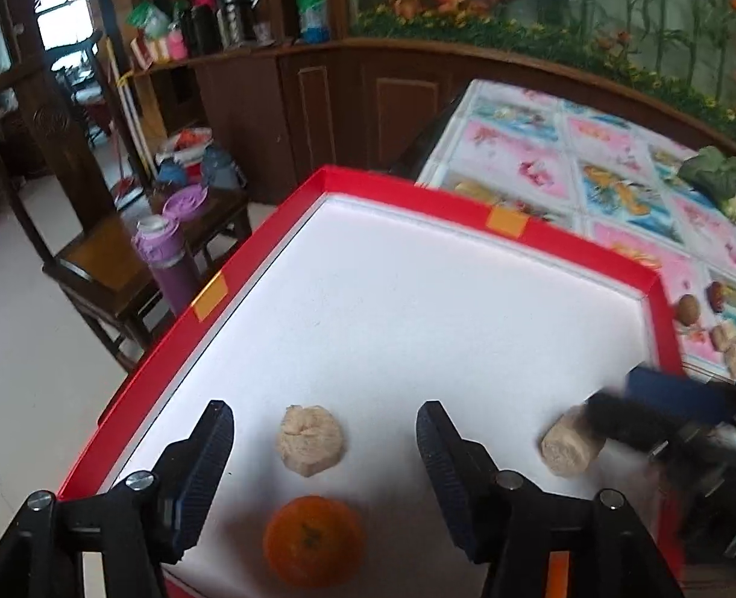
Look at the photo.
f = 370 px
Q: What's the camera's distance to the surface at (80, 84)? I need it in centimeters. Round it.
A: approx. 243 centimeters
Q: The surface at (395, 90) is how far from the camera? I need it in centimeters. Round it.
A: approx. 125 centimeters
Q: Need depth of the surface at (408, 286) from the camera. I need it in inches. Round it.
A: approx. 9 inches
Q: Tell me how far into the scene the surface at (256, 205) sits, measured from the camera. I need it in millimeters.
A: approx. 1665 millimeters
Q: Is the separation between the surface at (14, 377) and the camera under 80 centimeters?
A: nope
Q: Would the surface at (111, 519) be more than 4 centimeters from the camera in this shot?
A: yep
